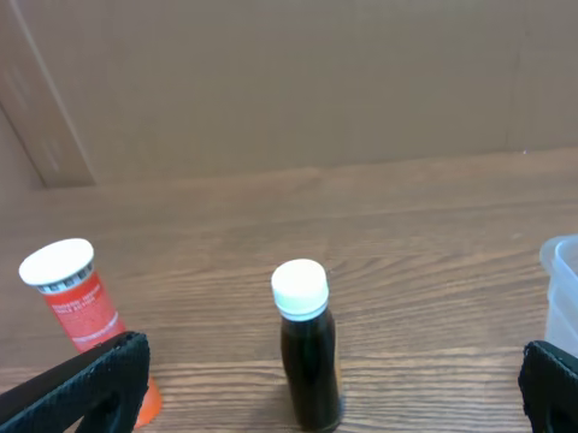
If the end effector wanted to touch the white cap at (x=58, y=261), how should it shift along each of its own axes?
left by 14.6 cm, down by 3.9 cm and forward by 10.3 cm
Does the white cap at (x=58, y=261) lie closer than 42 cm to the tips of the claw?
yes
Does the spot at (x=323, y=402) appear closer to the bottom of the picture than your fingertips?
yes
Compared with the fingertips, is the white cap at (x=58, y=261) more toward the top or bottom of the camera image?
top
